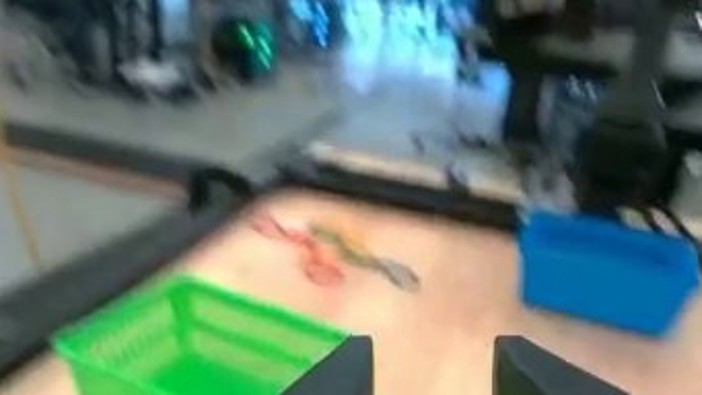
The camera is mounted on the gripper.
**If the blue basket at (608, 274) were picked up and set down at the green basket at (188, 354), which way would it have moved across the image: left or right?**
left

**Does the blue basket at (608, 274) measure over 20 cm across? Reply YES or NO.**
NO

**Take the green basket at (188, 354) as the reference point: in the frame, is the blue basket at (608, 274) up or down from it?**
up

